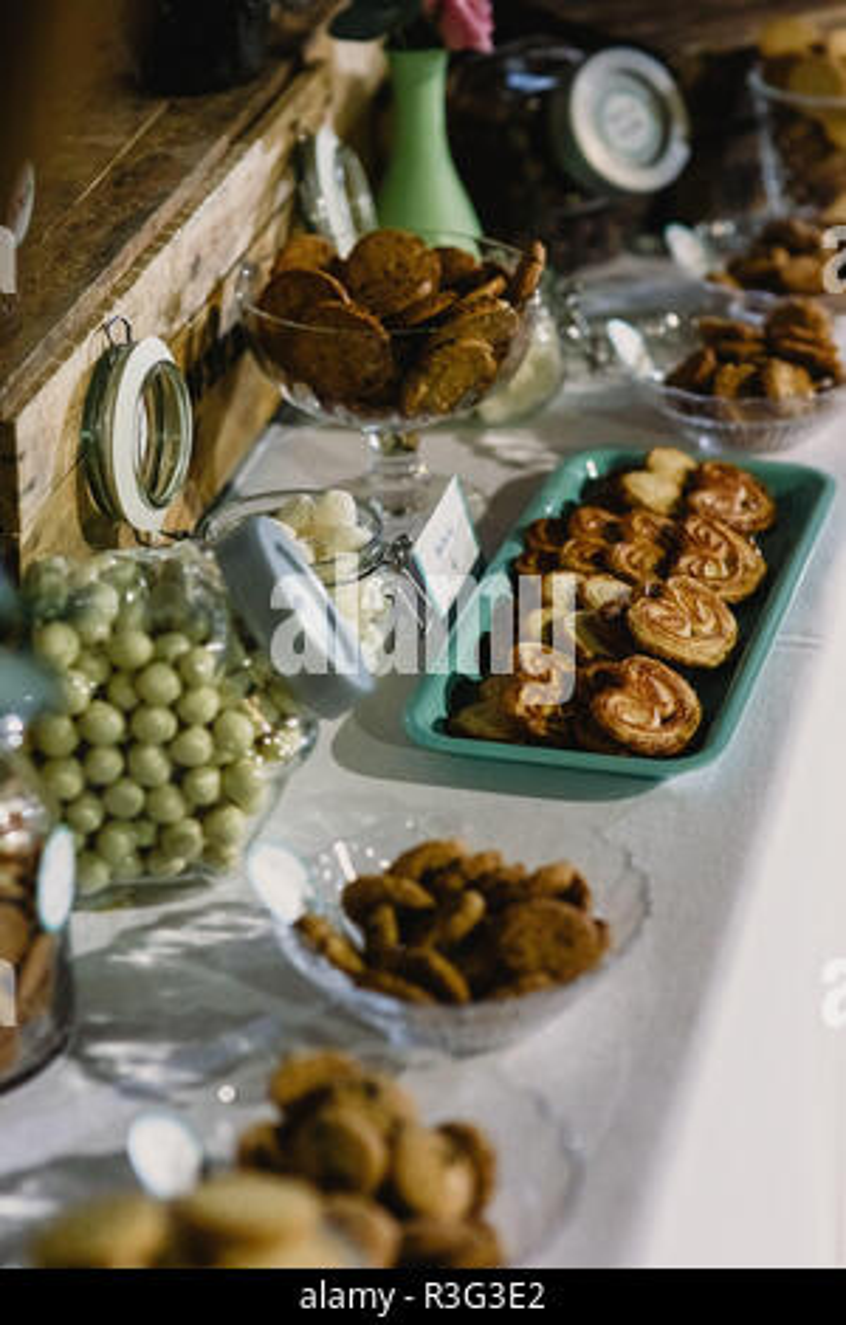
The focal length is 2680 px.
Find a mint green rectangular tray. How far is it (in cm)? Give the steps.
Position in the image: (712, 686)
Opposite edges: (413, 731), (830, 506)
Size in the image = √((830 - 413)² + (731 - 506)²) = 474 px
Actual size ≈ 31.5 cm
Distance = focal length · actual size / size in the image = 2680 · 31.5 / 474 = 178.1 cm
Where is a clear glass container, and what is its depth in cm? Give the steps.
Position in the image: (156, 720)
Opposite edges: (125, 553), (187, 883)
Size in the image = √((187 - 125)² + (883 - 553)²) = 336 px
Actual size ≈ 18.6 cm
Distance = focal length · actual size / size in the image = 2680 · 18.6 / 336 = 148.4 cm
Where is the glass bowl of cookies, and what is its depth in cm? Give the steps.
Position in the image: (444, 926)
Opposite edges: (255, 889), (624, 951)
Size in the image = √((624 - 255)² + (951 - 889)²) = 374 px
Actual size ≈ 19.8 cm
Distance = focal length · actual size / size in the image = 2680 · 19.8 / 374 = 141.9 cm
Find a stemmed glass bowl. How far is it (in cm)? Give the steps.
Position in the image: (384, 415)
Opposite edges: (238, 297), (483, 503)
Size in the image = √((483 - 238)² + (503 - 297)²) = 320 px
Actual size ≈ 22.9 cm
Distance = focal length · actual size / size in the image = 2680 · 22.9 / 320 = 191.8 cm
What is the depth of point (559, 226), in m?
2.312
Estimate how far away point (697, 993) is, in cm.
144.9
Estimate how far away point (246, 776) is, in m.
1.494
